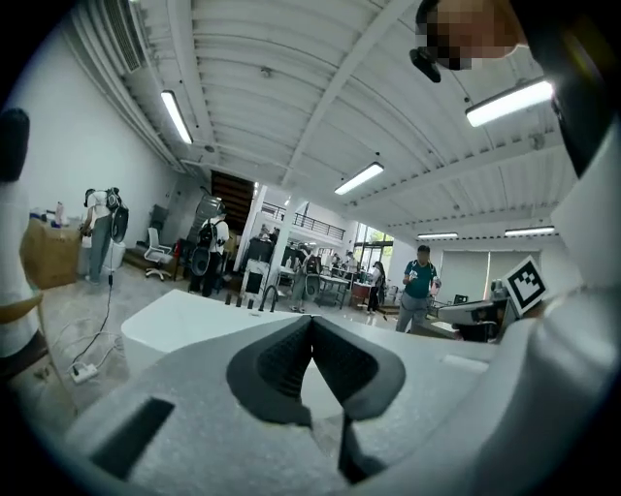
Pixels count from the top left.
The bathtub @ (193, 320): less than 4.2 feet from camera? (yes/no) Yes
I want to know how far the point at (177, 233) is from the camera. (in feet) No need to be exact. 11 feet
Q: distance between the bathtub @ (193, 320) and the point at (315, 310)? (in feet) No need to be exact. 10 feet
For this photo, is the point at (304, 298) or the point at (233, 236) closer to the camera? The point at (304, 298)
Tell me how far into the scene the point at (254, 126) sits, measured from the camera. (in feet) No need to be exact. 6 feet
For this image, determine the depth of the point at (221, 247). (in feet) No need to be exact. 8 feet
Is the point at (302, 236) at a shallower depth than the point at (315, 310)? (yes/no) No
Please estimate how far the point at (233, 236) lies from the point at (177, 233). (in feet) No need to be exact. 7 feet
